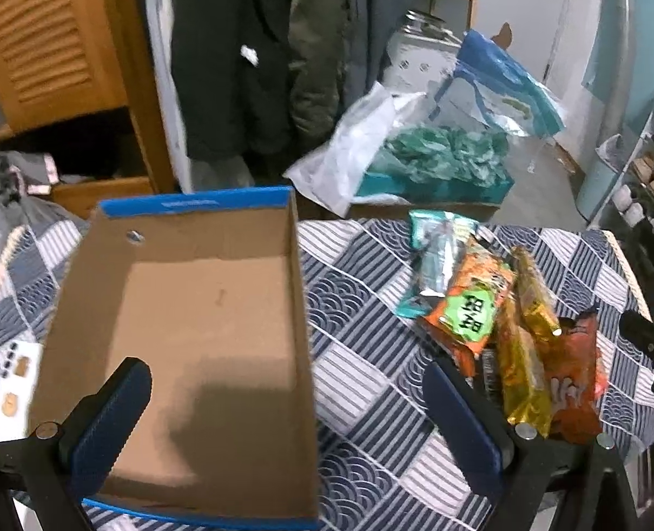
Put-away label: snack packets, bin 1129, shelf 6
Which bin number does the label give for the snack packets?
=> Bin 1129
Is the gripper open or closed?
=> Open, with its fingers apart
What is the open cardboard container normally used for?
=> It is normally used for holding, storing or carrying items.
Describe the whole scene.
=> An empty cardboard box with blue edges sits on a blue, white and grey patterned cloth, next to a pile of shiny wrapped packets. Black gripper fingers reach in from the bottom of the view. Behind them are hanging dark clothes, a wooden cabinet and some plastic bags.
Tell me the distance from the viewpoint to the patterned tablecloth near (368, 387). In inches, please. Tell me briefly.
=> The depth of the patterned tablecloth near (368, 387) is 12.3 in.
